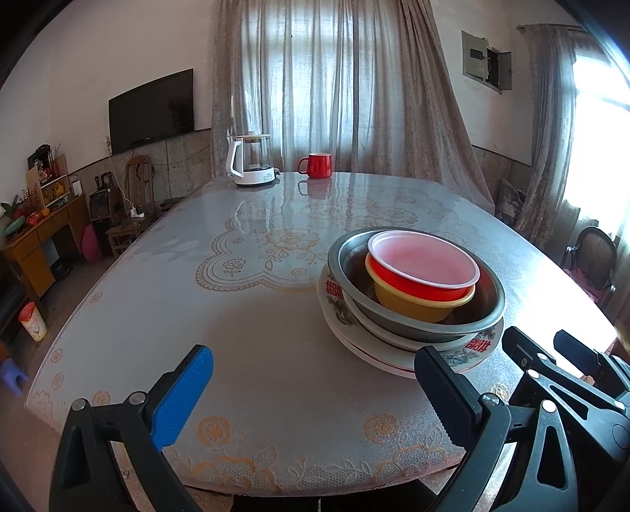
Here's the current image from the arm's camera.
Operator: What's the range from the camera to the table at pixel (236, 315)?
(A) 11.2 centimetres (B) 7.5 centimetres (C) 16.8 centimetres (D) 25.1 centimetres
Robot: D
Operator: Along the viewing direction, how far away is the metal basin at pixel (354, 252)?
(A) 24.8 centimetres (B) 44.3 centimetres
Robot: A
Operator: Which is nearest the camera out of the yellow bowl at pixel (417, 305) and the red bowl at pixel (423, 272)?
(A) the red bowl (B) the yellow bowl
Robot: B
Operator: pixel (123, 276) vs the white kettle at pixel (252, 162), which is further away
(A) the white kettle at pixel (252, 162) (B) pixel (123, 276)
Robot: A
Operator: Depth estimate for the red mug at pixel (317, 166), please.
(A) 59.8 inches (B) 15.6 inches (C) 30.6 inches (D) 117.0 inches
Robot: C
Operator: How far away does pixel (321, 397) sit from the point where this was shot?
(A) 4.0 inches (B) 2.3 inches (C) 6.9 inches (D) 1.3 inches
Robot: C
